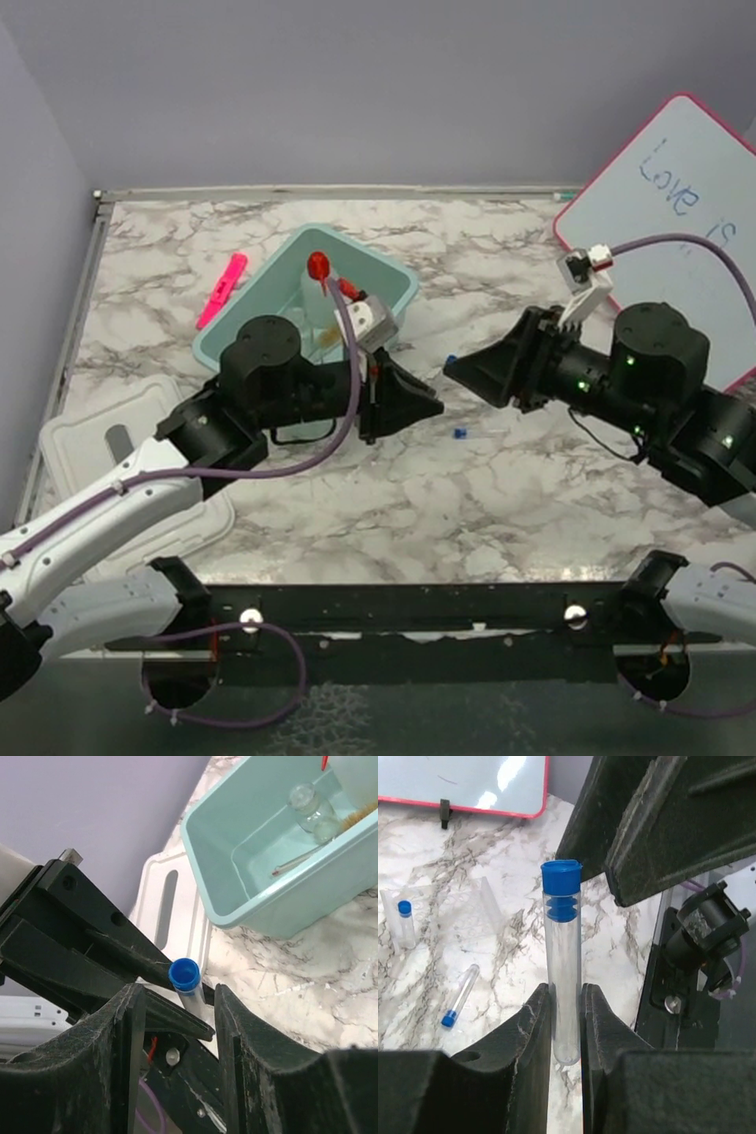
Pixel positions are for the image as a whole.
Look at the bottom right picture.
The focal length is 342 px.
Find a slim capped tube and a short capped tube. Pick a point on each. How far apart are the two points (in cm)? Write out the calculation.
Slim capped tube: at (459, 995), depth ≈ 40.9 cm
Short capped tube: at (405, 921), depth ≈ 37.0 cm
Difference across the image ≈ 9.7 cm
Depth difference = 40.9 - 37.0 = 3.9 cm
Total distance = sqrt(difference across the image^2 + depth difference^2) = sqrt(9.7^2 + 3.9^2) = 10.5 cm
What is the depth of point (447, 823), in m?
0.536
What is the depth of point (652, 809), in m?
0.091
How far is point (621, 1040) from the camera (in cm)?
8.5
